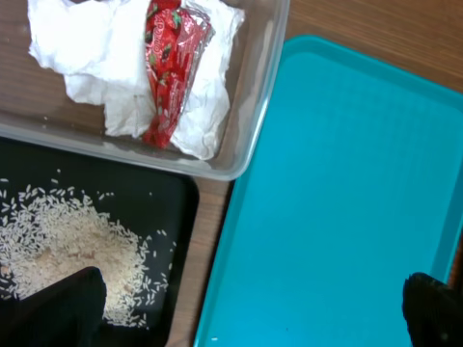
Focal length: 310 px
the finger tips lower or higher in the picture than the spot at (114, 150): lower
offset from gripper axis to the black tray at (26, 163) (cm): left 21.7 and down 4.8
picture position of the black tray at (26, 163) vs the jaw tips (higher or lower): higher
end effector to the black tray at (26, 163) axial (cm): 19.8
